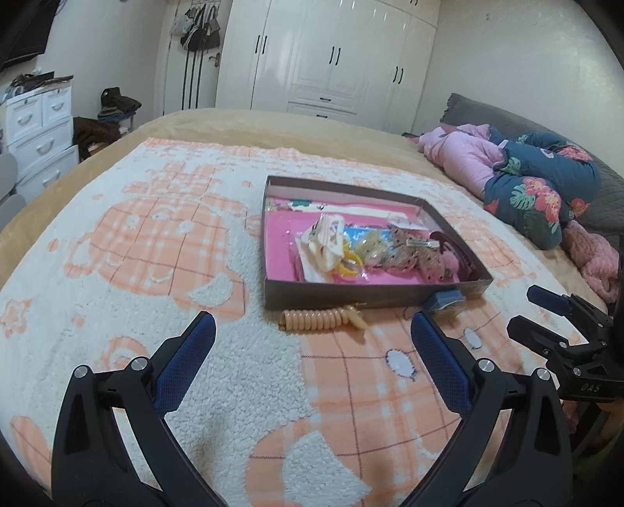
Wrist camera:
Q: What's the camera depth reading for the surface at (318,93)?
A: 88 inches.
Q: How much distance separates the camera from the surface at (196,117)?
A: 39 inches.
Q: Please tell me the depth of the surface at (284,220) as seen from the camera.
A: 13 inches.
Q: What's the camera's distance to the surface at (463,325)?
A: 9 inches.
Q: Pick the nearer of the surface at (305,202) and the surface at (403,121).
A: The surface at (305,202).
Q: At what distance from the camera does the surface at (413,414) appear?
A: 6 inches.
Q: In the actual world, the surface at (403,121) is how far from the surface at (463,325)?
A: 119 inches.
